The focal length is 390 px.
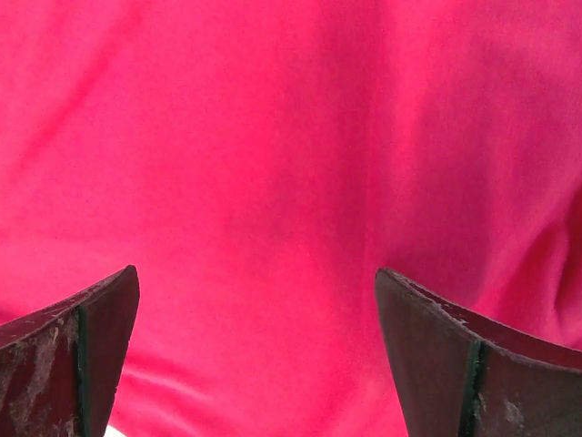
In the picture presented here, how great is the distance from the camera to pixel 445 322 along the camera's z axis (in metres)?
0.094

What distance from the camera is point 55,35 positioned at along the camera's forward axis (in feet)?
0.643

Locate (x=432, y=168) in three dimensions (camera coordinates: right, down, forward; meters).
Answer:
(0.055, -0.019, 0.158)

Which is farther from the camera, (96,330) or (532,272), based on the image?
(532,272)

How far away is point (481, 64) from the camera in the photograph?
0.147 meters

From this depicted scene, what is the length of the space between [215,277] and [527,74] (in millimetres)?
160

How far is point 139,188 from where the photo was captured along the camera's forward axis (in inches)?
8.11

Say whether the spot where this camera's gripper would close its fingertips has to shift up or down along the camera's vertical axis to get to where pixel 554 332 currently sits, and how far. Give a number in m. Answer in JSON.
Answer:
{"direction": "down", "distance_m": 0.022}

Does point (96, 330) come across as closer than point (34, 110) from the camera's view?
Yes

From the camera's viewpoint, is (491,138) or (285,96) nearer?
(491,138)

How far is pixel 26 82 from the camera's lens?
0.676ft

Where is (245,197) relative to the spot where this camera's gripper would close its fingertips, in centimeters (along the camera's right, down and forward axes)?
(-0.9, -3.2, 4.2)

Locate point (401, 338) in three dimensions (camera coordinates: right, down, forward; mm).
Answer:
(34, 37, 123)

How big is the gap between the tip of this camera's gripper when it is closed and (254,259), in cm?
4.8

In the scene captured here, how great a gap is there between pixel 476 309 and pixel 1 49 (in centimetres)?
27.3

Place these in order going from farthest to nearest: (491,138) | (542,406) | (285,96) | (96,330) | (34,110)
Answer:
(34,110), (285,96), (491,138), (96,330), (542,406)

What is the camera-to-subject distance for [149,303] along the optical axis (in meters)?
0.220

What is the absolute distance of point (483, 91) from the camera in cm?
14.9

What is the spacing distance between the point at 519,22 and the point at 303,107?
84 millimetres

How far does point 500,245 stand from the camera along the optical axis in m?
0.154

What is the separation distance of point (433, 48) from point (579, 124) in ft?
0.187

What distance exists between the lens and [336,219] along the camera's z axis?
0.586 ft

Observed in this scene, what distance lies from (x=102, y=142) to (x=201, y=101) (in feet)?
0.207

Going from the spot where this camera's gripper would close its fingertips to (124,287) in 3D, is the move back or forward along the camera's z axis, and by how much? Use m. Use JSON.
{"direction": "back", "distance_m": 0.020}

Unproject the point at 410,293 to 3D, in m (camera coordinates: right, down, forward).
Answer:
(0.034, 0.022, 0.116)

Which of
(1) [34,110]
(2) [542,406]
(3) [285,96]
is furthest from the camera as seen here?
(1) [34,110]

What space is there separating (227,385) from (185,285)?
0.199 ft
